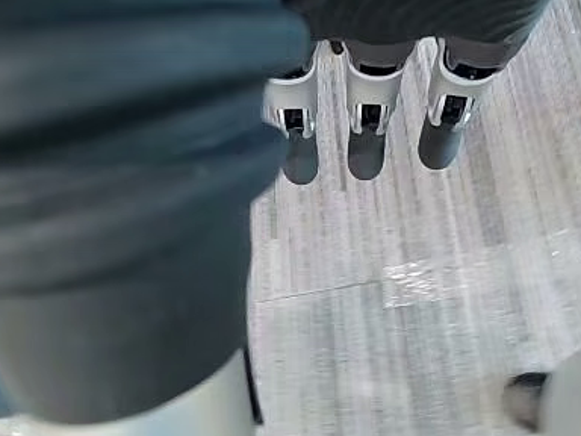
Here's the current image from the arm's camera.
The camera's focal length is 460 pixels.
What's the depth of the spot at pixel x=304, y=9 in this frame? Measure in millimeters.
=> 64
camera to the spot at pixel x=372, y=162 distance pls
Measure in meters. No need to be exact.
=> 0.17
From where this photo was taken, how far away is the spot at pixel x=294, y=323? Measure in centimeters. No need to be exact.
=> 64
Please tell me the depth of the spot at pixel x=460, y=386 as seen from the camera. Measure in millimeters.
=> 511
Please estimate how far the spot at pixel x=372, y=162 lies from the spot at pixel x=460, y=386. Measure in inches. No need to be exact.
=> 17
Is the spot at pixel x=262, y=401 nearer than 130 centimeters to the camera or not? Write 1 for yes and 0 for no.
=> 1
